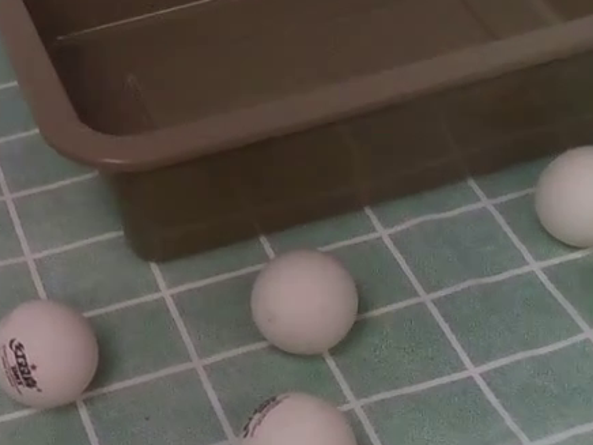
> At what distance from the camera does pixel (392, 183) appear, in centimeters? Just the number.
52.1
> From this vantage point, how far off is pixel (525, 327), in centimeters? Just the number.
48.6
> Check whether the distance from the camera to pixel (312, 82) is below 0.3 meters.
Nope.
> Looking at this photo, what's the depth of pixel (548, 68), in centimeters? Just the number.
49.1
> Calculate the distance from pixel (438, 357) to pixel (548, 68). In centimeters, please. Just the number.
11.9
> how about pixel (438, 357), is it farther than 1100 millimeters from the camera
Nope.
